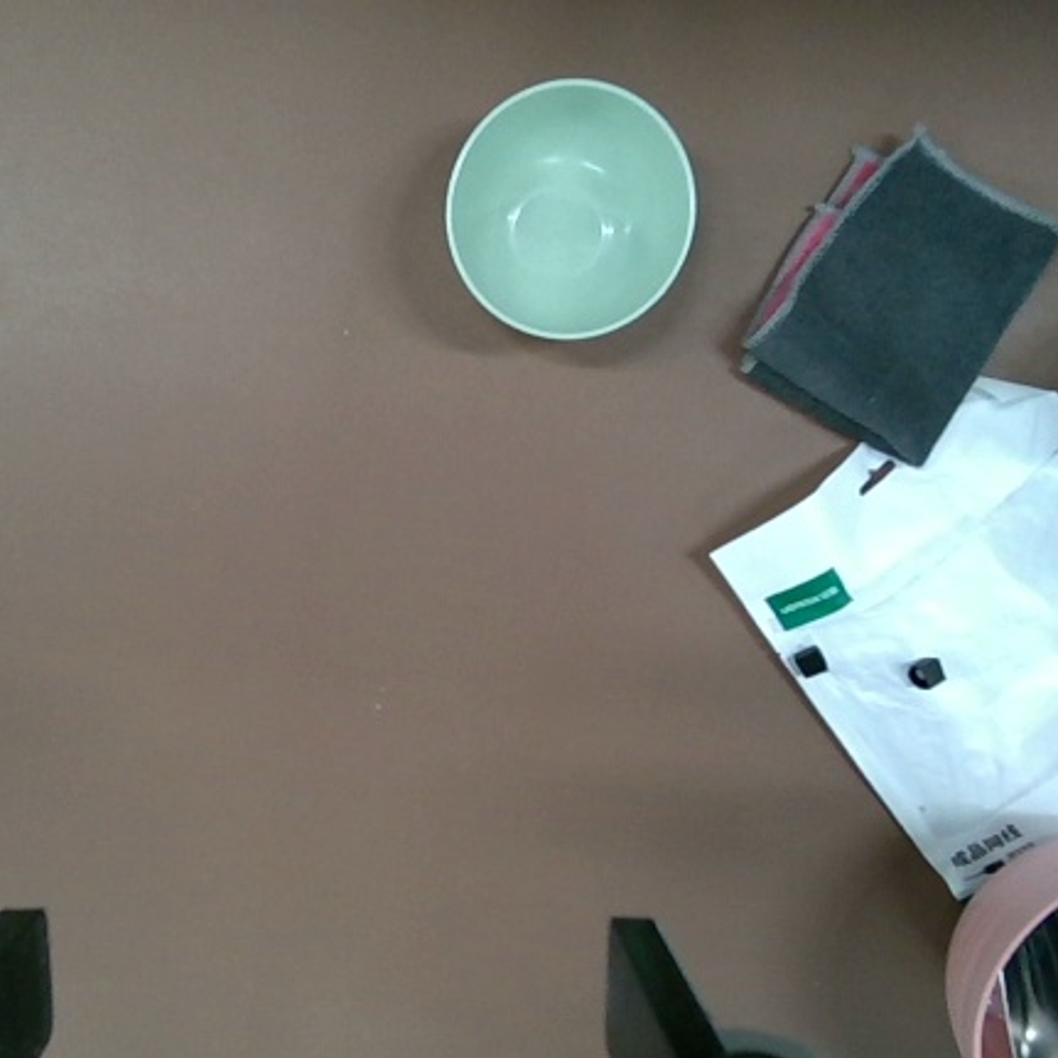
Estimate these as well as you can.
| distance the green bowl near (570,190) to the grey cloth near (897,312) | 0.18 m |
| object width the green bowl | 0.12 m |
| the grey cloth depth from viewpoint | 0.50 m |
